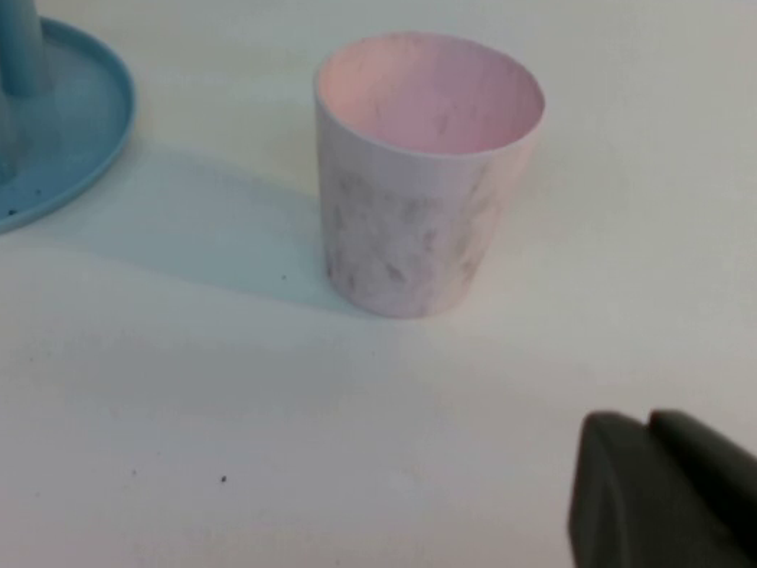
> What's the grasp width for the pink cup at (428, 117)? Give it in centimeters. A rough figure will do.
I'd say 7 cm.
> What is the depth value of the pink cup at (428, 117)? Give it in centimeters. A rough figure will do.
About 34 cm from the camera.
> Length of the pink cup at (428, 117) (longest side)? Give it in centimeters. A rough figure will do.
About 11 cm.
